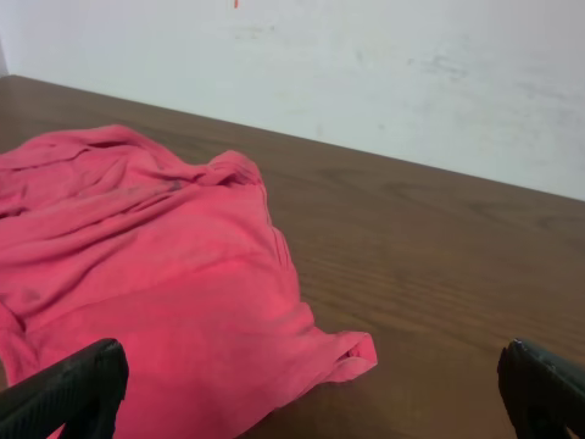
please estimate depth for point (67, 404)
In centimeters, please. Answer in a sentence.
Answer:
In this image, the depth of point (67, 404) is roughly 7.5 centimeters.
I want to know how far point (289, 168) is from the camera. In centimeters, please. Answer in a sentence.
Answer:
From the viewpoint of this photo, point (289, 168) is 52.1 centimeters away.
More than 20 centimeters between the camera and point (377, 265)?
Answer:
Yes.
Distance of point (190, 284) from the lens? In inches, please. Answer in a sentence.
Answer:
In camera coordinates, point (190, 284) has a depth of 12.8 inches.
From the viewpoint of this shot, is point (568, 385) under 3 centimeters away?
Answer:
No.
